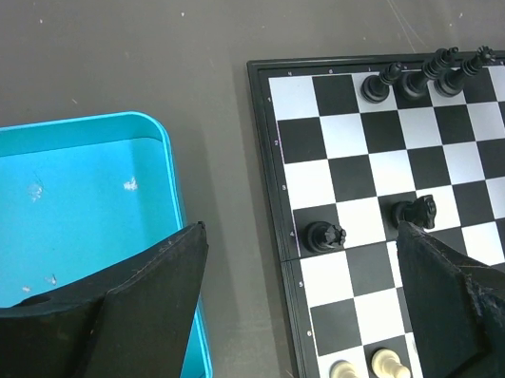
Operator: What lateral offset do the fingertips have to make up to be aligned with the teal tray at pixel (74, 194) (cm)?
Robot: left: 16.1
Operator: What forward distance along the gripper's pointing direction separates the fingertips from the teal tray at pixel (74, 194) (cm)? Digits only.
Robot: 8.1
